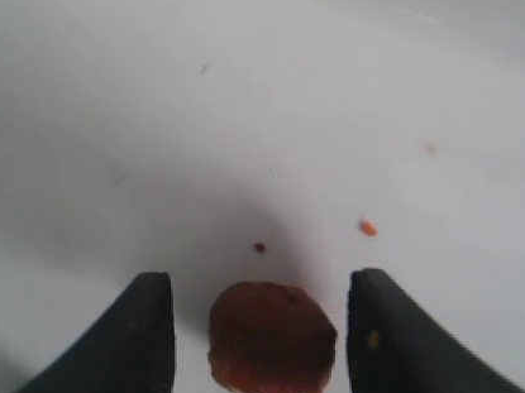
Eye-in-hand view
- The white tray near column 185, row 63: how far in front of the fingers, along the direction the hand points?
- roughly 36 millimetres
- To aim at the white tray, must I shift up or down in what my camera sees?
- up
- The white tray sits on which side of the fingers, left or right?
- left
